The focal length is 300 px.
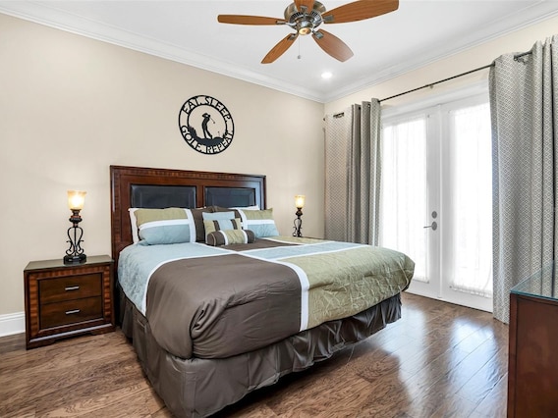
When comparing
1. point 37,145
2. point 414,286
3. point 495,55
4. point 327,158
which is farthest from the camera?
point 327,158

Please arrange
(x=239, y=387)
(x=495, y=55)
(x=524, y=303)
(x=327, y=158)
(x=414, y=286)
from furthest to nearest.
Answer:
1. (x=327, y=158)
2. (x=414, y=286)
3. (x=495, y=55)
4. (x=239, y=387)
5. (x=524, y=303)

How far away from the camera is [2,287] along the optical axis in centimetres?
252

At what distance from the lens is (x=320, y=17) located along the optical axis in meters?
2.08

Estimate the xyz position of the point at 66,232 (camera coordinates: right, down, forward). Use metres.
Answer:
(-2.04, 0.22, 2.79)

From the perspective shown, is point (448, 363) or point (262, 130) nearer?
point (448, 363)

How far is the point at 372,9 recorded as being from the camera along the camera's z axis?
1987 mm

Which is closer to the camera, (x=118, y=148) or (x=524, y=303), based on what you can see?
(x=524, y=303)

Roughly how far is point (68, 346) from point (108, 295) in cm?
46

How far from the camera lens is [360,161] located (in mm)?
4257

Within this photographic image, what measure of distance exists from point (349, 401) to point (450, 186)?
2777 millimetres

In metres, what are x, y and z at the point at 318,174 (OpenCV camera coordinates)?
(0.64, -0.57, 4.93)

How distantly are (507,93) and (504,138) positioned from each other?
42 centimetres

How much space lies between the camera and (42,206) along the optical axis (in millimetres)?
2680

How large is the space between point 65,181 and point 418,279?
414 cm

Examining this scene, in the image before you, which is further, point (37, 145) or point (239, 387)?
point (37, 145)

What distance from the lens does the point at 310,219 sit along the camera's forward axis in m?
4.83

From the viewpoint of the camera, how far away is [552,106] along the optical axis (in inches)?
105

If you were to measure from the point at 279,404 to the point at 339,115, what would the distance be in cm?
387

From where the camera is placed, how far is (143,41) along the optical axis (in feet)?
10.5

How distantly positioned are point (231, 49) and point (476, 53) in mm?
2667

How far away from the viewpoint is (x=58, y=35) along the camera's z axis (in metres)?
2.76

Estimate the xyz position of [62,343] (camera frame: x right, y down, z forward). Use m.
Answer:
(-1.76, 1.10, 2.36)
